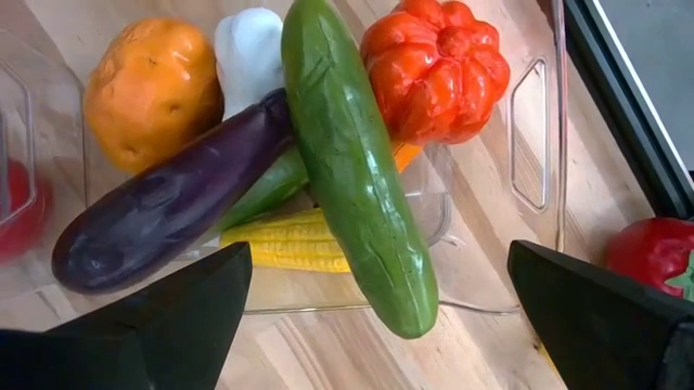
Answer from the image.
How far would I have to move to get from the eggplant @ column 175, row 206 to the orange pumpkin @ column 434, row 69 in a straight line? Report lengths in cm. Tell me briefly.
Straight line: 14.0 cm.
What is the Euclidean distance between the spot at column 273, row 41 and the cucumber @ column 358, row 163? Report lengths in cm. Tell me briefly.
Straight line: 9.0 cm.
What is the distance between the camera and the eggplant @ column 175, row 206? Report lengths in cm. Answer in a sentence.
The camera is 16.6 cm from the eggplant @ column 175, row 206.
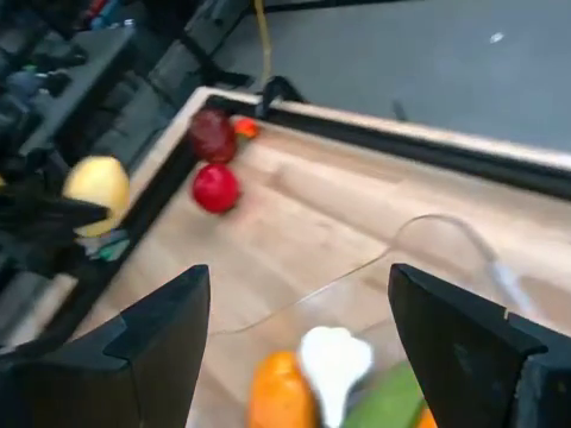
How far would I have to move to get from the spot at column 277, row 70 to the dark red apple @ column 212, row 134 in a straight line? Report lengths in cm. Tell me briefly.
Straight line: 192.7 cm.
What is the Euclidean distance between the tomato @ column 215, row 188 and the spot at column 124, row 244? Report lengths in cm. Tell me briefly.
Straight line: 22.9 cm.
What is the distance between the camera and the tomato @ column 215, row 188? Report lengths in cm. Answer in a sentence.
The camera is 53.3 cm from the tomato @ column 215, row 188.
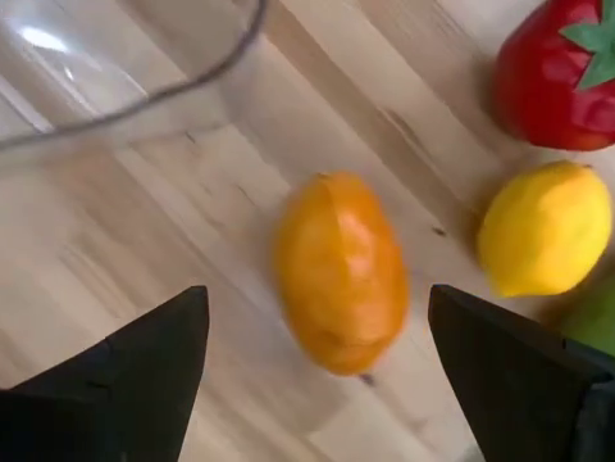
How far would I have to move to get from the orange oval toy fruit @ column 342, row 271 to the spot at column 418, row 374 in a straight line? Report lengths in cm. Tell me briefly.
Straight line: 10.5 cm.
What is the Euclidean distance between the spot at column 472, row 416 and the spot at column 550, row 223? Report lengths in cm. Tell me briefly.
Straight line: 12.9 cm.
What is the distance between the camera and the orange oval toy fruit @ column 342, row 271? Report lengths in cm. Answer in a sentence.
The camera is 16.6 cm from the orange oval toy fruit @ column 342, row 271.
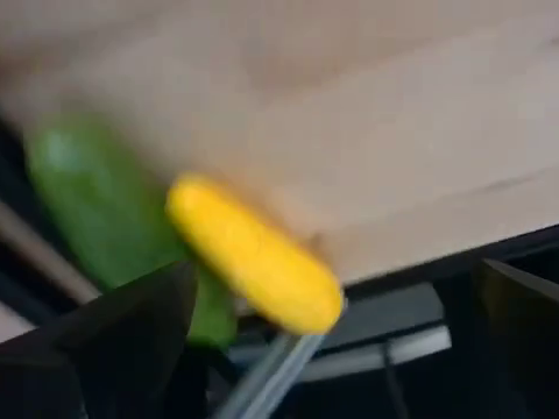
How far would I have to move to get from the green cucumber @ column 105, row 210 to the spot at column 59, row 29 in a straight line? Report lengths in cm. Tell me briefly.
Straight line: 7.6 cm.
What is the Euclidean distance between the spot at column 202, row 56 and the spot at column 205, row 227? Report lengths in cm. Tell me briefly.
Straight line: 7.8 cm.
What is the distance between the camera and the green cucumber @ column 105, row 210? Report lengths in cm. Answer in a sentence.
The camera is 17.7 cm from the green cucumber @ column 105, row 210.
